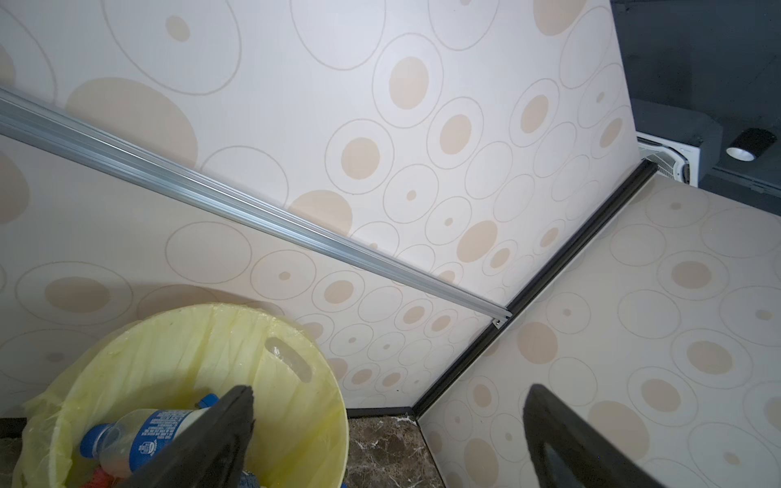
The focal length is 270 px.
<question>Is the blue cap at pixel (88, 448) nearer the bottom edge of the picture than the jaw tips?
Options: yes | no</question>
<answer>yes</answer>
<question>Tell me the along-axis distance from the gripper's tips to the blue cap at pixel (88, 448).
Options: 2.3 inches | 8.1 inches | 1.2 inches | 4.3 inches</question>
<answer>4.3 inches</answer>
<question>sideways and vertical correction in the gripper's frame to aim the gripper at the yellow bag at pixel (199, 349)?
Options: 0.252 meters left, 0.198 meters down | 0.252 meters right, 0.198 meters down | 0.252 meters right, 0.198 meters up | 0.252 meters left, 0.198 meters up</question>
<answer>0.252 meters left, 0.198 meters down</answer>
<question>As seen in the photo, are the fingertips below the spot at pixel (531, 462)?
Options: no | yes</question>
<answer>no</answer>
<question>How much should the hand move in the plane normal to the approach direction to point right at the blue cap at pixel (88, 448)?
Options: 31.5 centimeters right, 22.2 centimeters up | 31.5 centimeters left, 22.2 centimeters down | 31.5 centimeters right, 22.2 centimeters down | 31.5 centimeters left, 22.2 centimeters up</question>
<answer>31.5 centimeters left, 22.2 centimeters down</answer>
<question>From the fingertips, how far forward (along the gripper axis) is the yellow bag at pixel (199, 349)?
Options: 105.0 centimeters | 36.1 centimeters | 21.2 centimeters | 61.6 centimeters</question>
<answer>21.2 centimeters</answer>
